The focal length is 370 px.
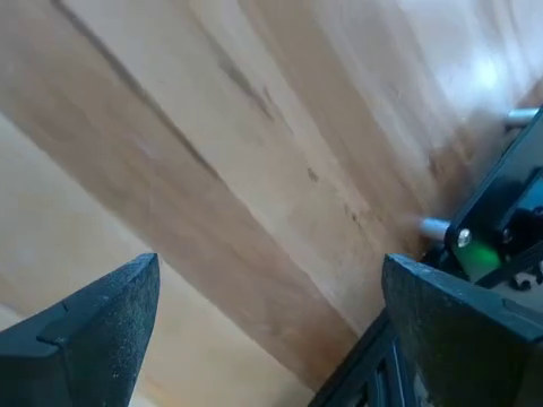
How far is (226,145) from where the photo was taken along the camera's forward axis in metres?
0.17

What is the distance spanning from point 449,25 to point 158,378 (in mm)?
254

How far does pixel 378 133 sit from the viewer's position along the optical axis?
0.703 feet

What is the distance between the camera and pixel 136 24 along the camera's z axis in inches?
5.47

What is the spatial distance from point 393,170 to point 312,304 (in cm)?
9.3

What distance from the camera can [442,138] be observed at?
0.798 feet

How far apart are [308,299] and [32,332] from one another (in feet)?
0.55

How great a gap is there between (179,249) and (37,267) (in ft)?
0.19

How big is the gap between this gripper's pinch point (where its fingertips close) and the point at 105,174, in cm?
8.2

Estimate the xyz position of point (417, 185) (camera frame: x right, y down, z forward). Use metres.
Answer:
(0.091, -0.011, 0.240)

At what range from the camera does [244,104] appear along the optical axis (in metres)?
0.17

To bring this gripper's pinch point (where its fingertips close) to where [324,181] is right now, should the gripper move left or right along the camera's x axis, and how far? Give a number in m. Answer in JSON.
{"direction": "right", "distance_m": 0.026}

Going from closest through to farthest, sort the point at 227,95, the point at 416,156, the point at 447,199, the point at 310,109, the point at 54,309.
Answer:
the point at 54,309 < the point at 227,95 < the point at 310,109 < the point at 416,156 < the point at 447,199

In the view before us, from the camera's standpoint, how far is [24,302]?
5.34 inches

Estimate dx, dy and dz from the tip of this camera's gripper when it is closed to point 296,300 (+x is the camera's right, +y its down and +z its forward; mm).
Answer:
(12, 35, 97)

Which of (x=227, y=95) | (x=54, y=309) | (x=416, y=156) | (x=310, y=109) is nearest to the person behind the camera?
(x=54, y=309)

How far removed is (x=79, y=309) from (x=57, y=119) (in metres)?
0.09

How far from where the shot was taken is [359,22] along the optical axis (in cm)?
19.3

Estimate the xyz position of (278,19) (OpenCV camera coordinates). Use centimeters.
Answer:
(0.3, -8.4, 17.0)

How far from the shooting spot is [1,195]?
126 millimetres

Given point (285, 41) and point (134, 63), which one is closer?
point (134, 63)

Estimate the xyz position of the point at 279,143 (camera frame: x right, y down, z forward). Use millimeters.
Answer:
(4, -30, 182)

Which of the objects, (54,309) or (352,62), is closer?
(54,309)

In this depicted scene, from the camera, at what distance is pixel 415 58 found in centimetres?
21.8

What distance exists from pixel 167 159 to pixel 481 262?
207 mm

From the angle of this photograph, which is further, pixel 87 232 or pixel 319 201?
pixel 319 201

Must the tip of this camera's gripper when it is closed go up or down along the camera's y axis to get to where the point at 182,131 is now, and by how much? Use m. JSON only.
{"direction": "up", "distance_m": 0.050}
